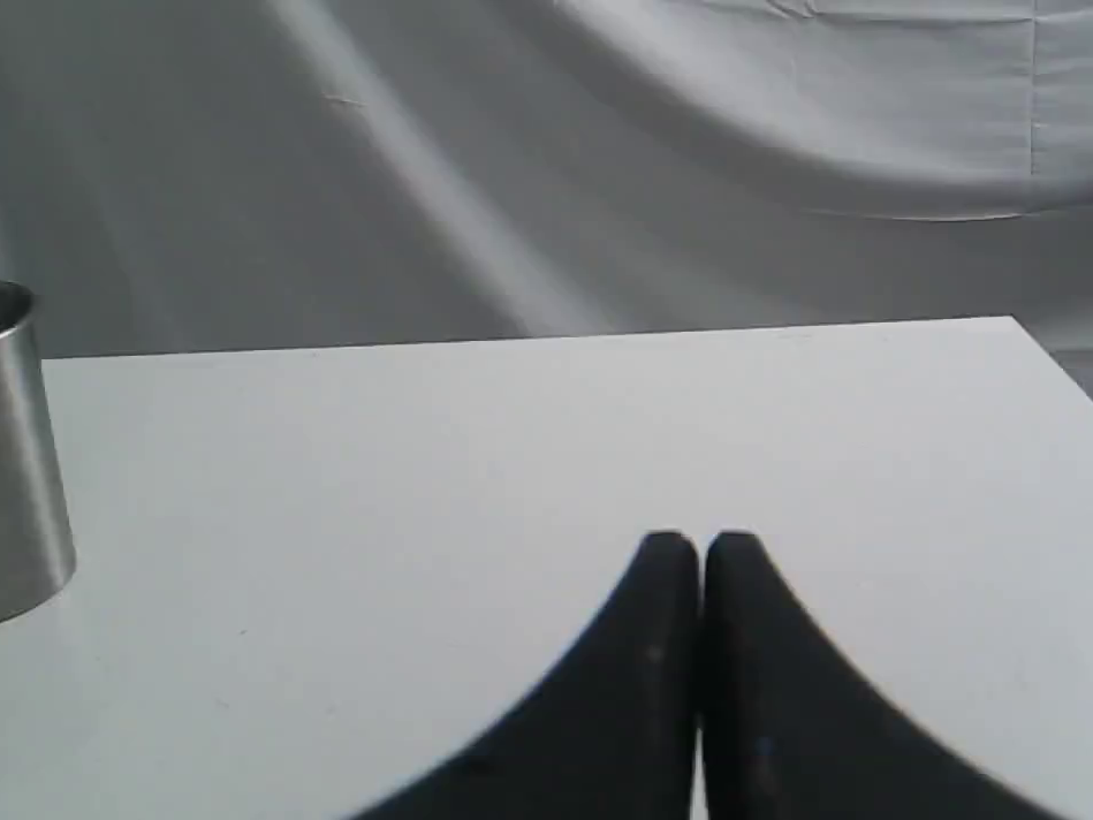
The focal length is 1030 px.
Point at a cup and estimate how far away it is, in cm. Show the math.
Position in the image: (12, 522)
Endpoints: (14, 285), (14, 615)
Span in the image = 615 - 285 = 330 px
Real span: about 13.7 cm
Depth = focal length * real span / span in the image = 1030 * 13.7 / 330 = 42.8 cm
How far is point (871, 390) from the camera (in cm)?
62.6
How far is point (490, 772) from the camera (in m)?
0.07
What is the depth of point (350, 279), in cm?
95.5
